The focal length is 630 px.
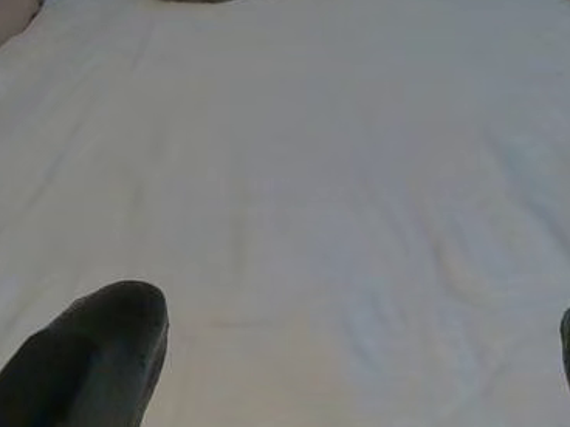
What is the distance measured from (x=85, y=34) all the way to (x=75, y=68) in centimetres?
14.7

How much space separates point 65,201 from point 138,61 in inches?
13.32

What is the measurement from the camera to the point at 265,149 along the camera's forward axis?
59.1 cm

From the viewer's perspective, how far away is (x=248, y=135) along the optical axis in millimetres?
621

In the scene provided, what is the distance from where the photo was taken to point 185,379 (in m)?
0.359

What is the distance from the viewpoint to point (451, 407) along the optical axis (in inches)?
12.50

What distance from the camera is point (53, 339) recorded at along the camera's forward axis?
0.250 ft

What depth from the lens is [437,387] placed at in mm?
330

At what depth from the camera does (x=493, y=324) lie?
359 mm

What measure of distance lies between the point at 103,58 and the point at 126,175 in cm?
35.4

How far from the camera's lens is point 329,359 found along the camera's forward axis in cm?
36.0

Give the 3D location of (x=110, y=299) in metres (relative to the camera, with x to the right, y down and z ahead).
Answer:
(-0.026, 0.013, 0.093)

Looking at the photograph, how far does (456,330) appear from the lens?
36.1cm

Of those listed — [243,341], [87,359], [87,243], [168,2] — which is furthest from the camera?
[168,2]

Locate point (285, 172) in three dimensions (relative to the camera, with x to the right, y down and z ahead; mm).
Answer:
(1, -34, 549)

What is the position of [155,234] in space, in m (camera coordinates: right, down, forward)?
(-0.102, 0.018, 0.501)

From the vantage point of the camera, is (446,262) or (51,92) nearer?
(446,262)

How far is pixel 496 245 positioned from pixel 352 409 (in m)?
0.162

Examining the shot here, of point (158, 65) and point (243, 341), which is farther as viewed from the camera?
point (158, 65)

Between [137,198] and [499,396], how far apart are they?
35.4 centimetres

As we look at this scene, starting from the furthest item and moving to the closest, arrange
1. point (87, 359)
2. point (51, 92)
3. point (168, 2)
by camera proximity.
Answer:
point (168, 2), point (51, 92), point (87, 359)

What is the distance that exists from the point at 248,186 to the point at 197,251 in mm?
92

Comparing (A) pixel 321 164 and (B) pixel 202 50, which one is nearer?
(A) pixel 321 164
